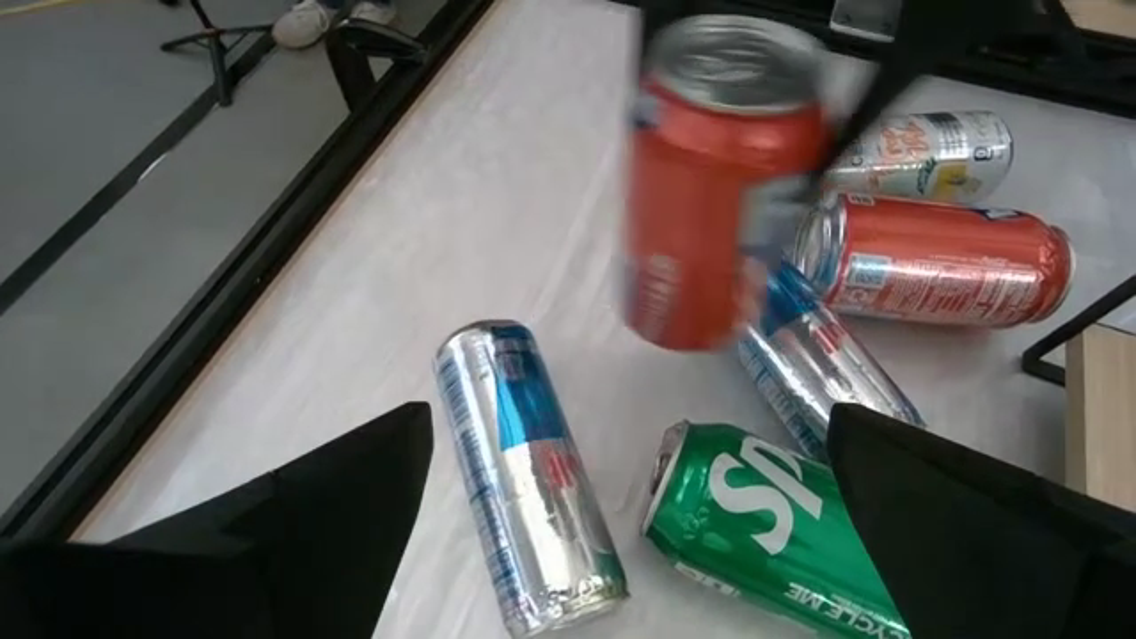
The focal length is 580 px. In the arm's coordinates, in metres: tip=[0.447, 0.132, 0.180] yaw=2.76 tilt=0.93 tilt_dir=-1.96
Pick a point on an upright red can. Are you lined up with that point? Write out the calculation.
Upright red can: pixel (721, 187)
Spot straight below the gripper: (599, 558)
Error right in the picture ≈ 0.036 m
Error up in the picture ≈ 0.089 m
Picture right, in the arm's axes = (cos(yaw), sin(yaw)) = (cos(2.76), sin(2.76)) = (-0.928, 0.372)
Picture up, in the arm's axes = (-sin(yaw), cos(yaw)) = (-0.372, -0.928)
Move = error right × picture right + error up × picture up = 0.036 × (-0.928, 0.372) + 0.089 × (-0.372, -0.928) = (-0.067, -0.069) m
New position = tip + move = (0.447, 0.132) + (-0.067, -0.069) = (0.380, 0.063) m
Distance to move = √((-0.067)² + (-0.069)²) = 0.096 m
Lined up (within 0.02 m)? 0.096 ≥ 0.02, so no
